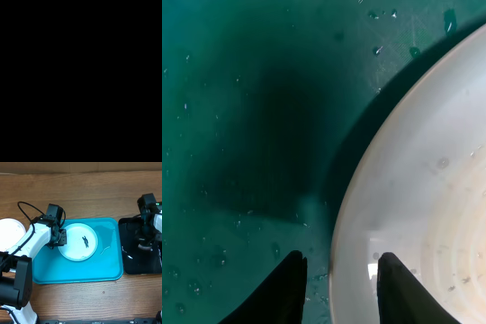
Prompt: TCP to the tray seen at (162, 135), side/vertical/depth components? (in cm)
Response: 6.3cm to the left; 3.6cm up; 2.5cm forward

